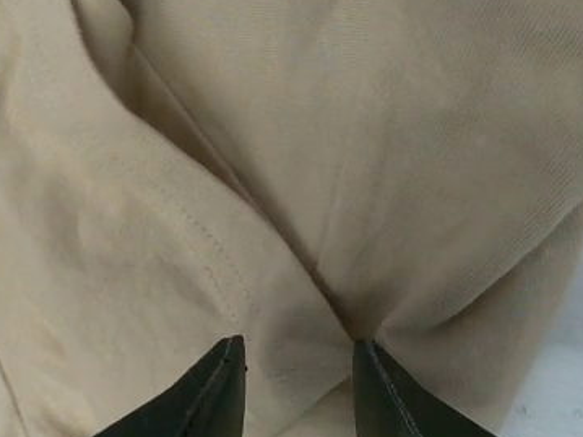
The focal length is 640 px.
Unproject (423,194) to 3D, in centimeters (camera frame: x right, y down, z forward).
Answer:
(2.9, -0.5, 14.4)

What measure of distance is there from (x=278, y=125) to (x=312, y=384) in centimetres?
6.7

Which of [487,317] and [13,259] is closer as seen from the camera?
[487,317]

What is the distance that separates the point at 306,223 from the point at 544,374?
71mm

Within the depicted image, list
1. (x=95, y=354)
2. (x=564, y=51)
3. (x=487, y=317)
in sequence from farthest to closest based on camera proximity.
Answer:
(x=95, y=354), (x=487, y=317), (x=564, y=51)

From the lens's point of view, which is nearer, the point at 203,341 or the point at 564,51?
the point at 564,51

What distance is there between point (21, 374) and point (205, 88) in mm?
120

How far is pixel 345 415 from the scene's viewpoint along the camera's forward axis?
171mm

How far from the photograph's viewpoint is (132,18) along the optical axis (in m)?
0.159

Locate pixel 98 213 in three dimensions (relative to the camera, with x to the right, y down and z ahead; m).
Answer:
(-0.053, -0.001, 0.179)

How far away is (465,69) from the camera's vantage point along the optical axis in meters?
0.132

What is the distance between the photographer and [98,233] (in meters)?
0.180

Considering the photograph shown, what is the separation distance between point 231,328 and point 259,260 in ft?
0.073

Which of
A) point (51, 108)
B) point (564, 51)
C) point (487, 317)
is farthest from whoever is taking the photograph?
point (51, 108)

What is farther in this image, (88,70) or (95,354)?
(95,354)

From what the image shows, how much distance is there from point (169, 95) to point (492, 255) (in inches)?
3.41

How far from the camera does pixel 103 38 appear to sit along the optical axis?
15.9cm

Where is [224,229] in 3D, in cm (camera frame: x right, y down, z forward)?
(-1.7, 0.3, 16.3)

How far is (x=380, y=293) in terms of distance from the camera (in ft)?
0.508

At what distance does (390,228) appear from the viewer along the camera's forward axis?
0.490 feet

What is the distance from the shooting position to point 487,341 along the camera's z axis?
0.490 ft

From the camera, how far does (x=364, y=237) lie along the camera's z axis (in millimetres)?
153
